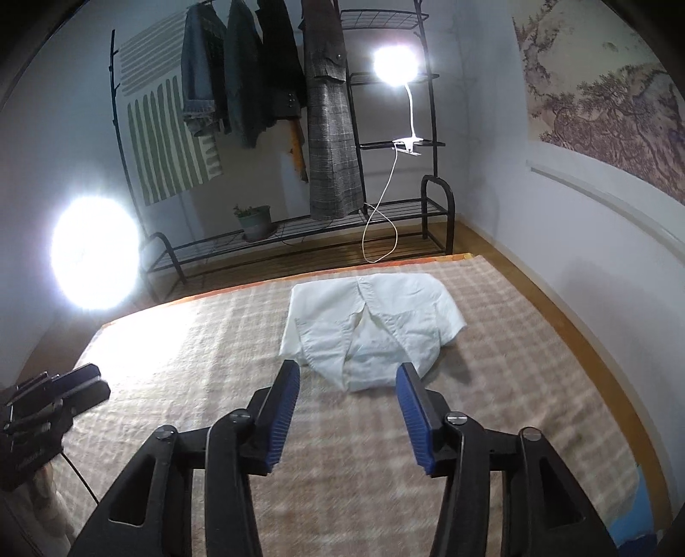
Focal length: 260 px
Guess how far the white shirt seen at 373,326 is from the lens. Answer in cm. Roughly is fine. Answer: It's 41 centimetres away.
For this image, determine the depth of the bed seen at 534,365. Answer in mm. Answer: About 299 millimetres from the camera.
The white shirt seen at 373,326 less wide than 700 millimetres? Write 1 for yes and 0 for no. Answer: 1
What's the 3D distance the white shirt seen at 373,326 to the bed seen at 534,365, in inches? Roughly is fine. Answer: About 10 inches apart.
